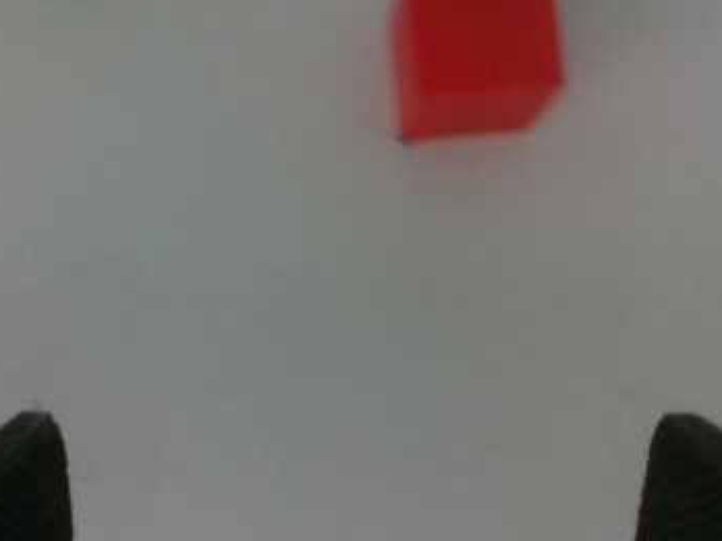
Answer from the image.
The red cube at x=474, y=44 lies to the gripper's right.
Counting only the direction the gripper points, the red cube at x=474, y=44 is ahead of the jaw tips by 20.9 centimeters.
